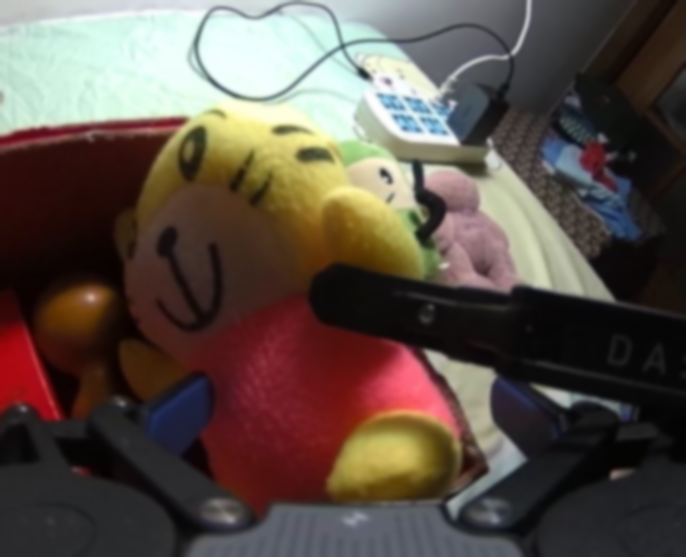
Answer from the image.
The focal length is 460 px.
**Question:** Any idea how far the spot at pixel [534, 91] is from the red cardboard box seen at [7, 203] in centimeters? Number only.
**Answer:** 133.3

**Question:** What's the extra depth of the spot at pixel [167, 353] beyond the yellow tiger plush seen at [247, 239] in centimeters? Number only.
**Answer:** 2.2

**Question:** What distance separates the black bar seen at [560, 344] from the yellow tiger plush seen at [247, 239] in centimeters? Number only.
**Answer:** 9.7

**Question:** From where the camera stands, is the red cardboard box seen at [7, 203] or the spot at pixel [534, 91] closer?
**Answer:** red cardboard box seen at [7, 203]

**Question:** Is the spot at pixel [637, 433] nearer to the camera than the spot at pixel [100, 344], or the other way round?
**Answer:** spot at pixel [637, 433]

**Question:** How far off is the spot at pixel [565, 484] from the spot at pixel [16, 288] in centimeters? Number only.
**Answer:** 25.3

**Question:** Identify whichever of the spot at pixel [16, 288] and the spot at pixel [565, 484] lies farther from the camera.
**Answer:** spot at pixel [16, 288]

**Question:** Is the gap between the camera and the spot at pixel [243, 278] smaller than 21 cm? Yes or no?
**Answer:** Yes

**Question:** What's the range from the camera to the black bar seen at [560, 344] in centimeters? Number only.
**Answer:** 8.3

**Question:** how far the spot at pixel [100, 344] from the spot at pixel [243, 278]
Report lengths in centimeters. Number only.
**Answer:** 10.9

